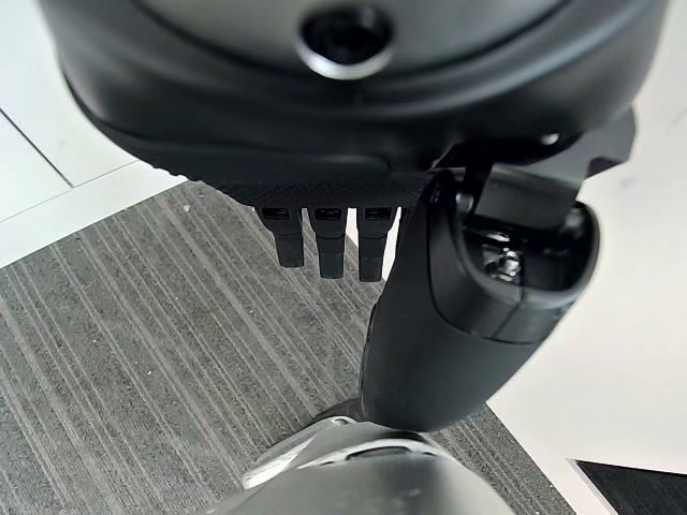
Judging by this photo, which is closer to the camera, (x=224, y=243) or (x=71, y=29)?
(x=71, y=29)

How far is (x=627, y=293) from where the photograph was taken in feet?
0.902

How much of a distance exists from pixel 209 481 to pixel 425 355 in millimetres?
578

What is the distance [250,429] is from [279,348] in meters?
0.136

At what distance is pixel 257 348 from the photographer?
572 millimetres

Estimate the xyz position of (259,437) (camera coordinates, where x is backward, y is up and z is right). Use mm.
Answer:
(-527, -275, -161)

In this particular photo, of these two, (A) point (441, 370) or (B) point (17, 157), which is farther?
(B) point (17, 157)

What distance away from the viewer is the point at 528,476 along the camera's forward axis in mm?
566

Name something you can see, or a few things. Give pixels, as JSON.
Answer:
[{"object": "grey striped floor", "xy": [129, 344]}]

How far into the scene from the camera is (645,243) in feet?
0.799

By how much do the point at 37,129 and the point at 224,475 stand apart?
55.7 centimetres

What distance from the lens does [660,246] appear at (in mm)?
236

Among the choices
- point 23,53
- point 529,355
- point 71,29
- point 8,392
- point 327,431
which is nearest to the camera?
point 71,29

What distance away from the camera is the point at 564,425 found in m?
0.441

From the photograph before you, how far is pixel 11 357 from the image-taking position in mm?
499

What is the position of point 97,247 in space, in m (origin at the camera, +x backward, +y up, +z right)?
(-0.582, 0.038, -0.470)

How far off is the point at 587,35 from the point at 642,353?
36.1cm

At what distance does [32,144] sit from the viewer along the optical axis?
1.426 feet
